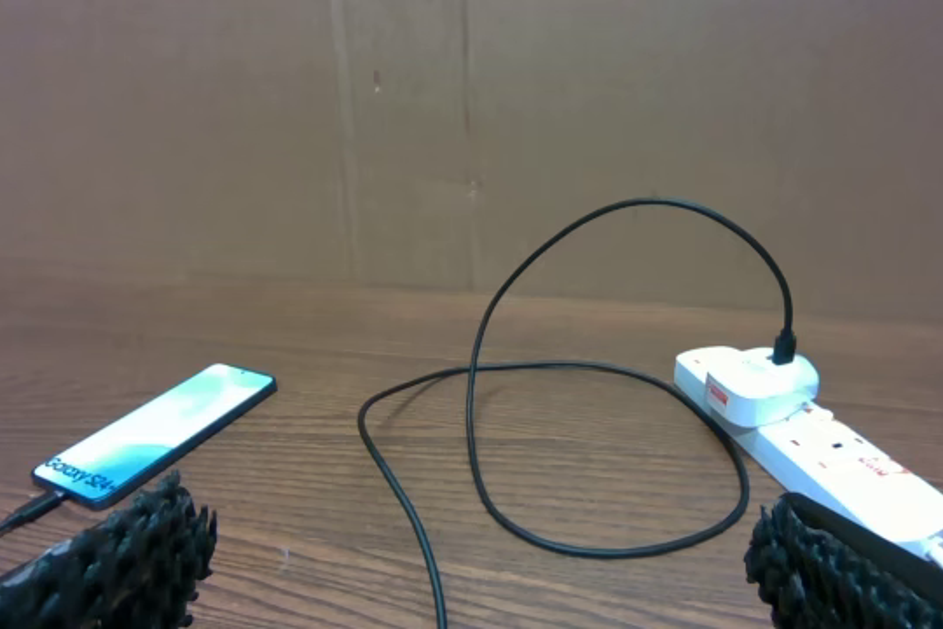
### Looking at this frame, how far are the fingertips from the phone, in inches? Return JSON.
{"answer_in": 15.5}

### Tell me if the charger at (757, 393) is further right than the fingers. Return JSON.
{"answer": true}

